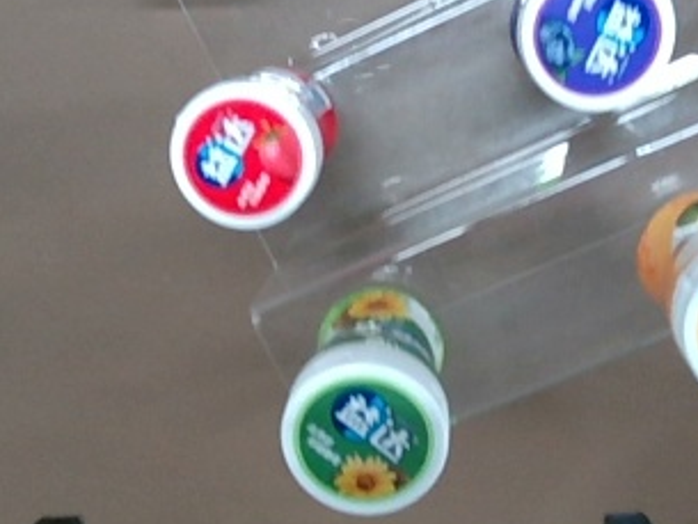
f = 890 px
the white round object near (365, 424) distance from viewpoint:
28cm
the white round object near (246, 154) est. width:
6cm
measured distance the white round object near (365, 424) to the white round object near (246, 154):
11cm
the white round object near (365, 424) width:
5cm
